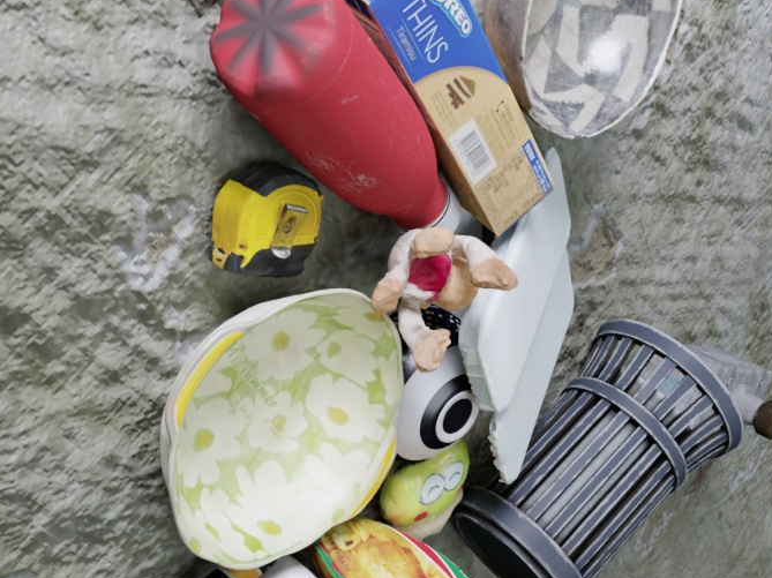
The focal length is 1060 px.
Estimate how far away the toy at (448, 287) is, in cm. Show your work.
Edges: (511, 268), (415, 365)
Actual size across the view ~ 8.7 cm
Size in pixels = sqrt((511 - 415)**2 + (365 - 268)**2) = 136 px
Depth = focal length * actual size / size in pixels = 1060 * 8.7 / 136 = 67.8 cm
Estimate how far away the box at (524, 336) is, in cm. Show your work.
Edges: (553, 149), (503, 481)
Actual size across the view ~ 25.8 cm
Size in pixels = sqrt((553 - 503)**2 + (481 - 149)**2) = 336 px
Depth = focal length * actual size / size in pixels = 1060 * 25.8 / 336 = 81.4 cm
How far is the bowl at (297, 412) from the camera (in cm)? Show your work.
Edges: (277, 298), (277, 558)
Actual size across the view ~ 16.5 cm
Size in pixels = 558 - 298 = 260 px
Depth = focal length * actual size / size in pixels = 1060 * 16.5 / 260 = 67.3 cm
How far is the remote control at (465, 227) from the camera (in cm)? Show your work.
Edges: (442, 173), (466, 312)
Actual size across the view ~ 10.5 cm
Size in pixels = sqrt((466 - 442)**2 + (312 - 173)**2) = 141 px
Depth = focal length * actual size / size in pixels = 1060 * 10.5 / 141 = 78.9 cm
